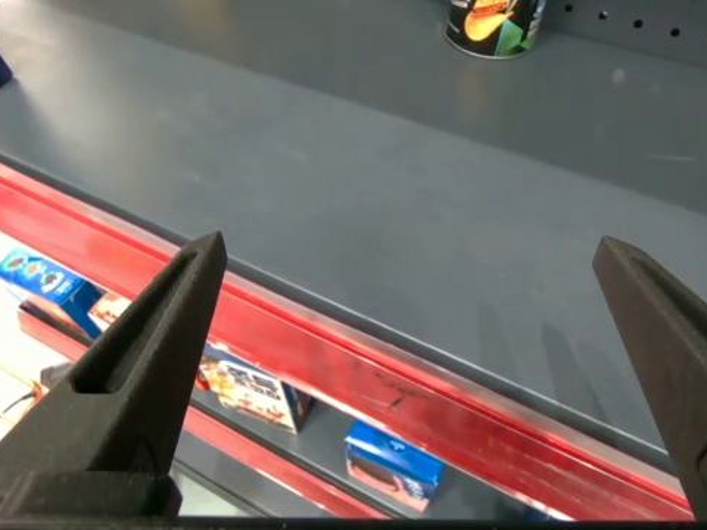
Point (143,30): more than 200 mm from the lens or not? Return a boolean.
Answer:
True
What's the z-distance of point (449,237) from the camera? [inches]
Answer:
Maybe 9.0 in.
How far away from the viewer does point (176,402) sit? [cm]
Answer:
I'd estimate 9.3 cm.
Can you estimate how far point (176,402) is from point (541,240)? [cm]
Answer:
About 18.5 cm.
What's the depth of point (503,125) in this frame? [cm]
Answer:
Depth: 27.9 cm.
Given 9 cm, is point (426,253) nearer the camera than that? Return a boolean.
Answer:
False
